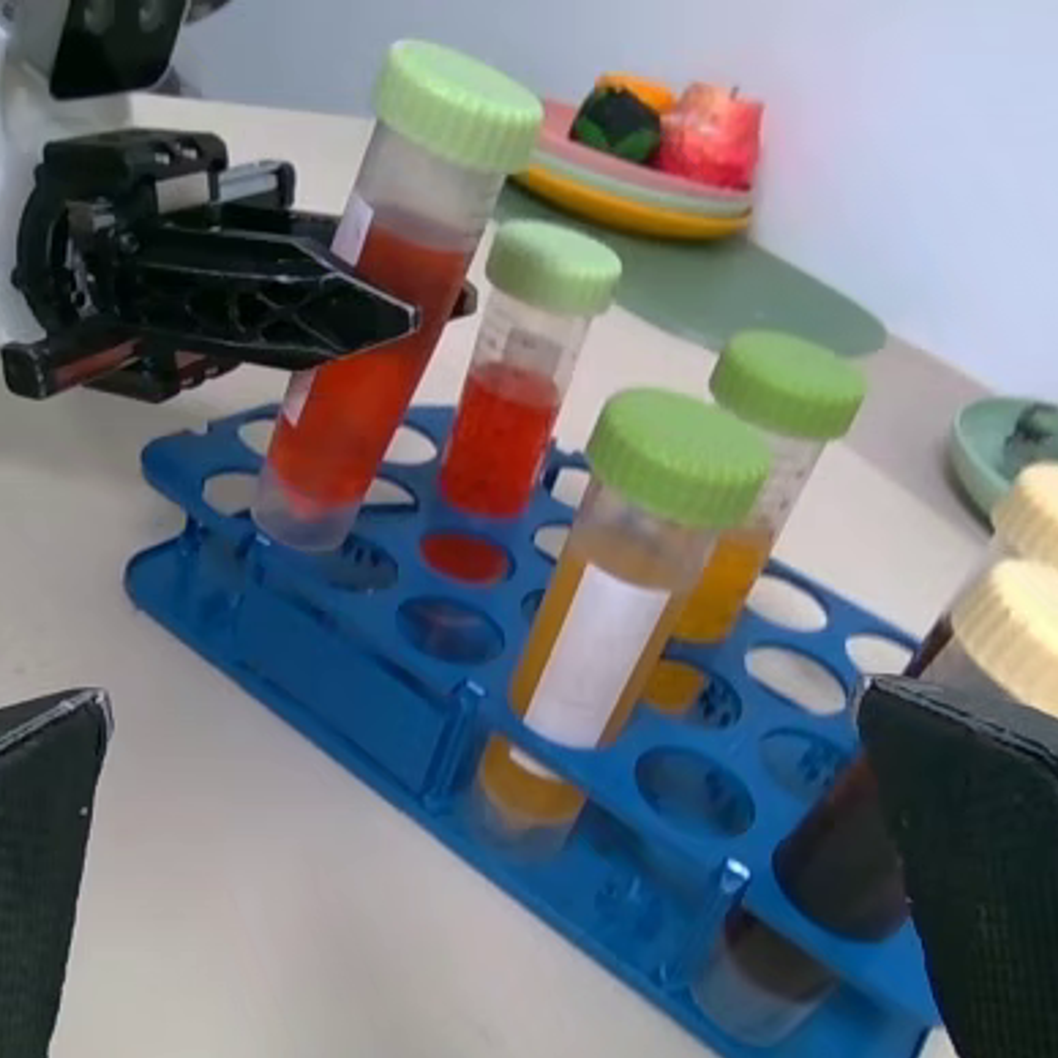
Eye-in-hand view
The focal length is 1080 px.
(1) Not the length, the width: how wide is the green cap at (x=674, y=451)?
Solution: 1.3 inches
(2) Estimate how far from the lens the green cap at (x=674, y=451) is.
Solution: 7.8 inches
